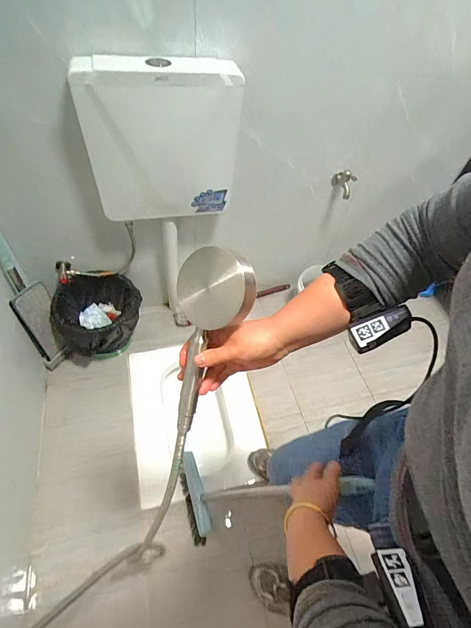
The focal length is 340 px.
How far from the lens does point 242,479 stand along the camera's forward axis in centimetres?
105.5

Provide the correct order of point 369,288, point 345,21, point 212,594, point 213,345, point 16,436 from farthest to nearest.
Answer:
point 16,436
point 212,594
point 345,21
point 213,345
point 369,288

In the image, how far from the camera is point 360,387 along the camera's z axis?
4.000ft

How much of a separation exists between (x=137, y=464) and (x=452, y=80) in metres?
1.53

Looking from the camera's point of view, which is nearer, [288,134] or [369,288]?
[369,288]

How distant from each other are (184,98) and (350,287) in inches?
25.89

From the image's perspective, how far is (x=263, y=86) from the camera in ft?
2.74

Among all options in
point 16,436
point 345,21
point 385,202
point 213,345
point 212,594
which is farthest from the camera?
point 385,202

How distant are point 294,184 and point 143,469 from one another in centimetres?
101.1

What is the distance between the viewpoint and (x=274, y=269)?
1.45 metres

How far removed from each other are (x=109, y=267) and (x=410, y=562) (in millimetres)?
1151

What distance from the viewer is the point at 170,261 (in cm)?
125.7

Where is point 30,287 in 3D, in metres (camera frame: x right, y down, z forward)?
(-0.614, -0.078, 1.020)

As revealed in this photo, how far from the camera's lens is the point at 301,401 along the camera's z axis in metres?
1.22

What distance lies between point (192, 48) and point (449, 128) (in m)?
0.91

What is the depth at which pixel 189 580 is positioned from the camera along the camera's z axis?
0.90 m

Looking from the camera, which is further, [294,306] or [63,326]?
[63,326]

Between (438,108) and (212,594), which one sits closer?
(212,594)

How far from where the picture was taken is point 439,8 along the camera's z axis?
881 millimetres

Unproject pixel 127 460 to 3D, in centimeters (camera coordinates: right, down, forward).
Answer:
(-33.5, 45.4, 105.8)

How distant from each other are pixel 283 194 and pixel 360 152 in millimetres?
290

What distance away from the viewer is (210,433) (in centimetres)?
140.8

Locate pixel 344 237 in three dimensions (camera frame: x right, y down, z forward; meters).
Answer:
(0.445, -0.314, 1.391)
